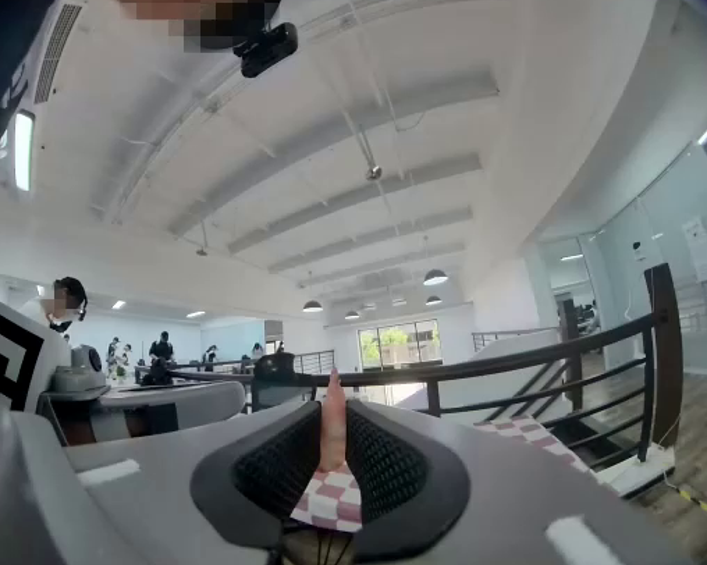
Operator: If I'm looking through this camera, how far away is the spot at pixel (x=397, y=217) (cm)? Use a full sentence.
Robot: The z-distance from the camera to the spot at pixel (x=397, y=217) is 440.6 cm.
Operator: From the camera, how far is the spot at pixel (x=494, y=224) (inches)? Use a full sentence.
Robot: The z-distance from the camera to the spot at pixel (x=494, y=224) is 137.9 in.
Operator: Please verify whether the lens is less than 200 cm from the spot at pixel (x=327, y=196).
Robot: nope
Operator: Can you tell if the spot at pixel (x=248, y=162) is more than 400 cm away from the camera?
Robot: nope
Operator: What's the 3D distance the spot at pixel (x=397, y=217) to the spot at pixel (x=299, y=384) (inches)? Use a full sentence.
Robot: The Euclidean distance from the spot at pixel (x=397, y=217) to the spot at pixel (x=299, y=384) measures 160.3 in.
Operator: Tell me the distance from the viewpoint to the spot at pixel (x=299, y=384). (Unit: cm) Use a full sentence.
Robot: From where the picture was taken, the spot at pixel (x=299, y=384) is about 104.4 cm away.
